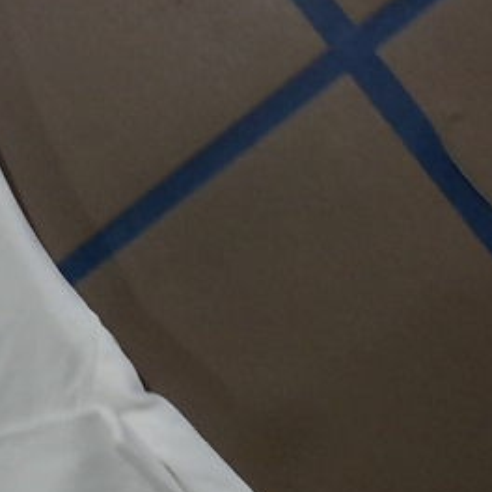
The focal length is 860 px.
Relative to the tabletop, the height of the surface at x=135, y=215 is 0.000m.
